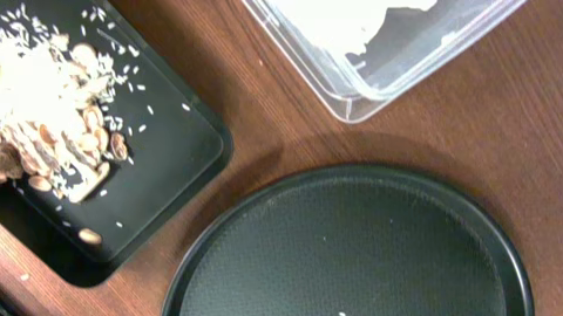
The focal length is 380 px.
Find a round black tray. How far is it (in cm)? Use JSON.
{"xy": [345, 269], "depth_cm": 36.9}
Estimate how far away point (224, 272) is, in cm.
36.3
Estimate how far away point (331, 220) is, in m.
0.357
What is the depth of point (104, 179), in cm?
33.8
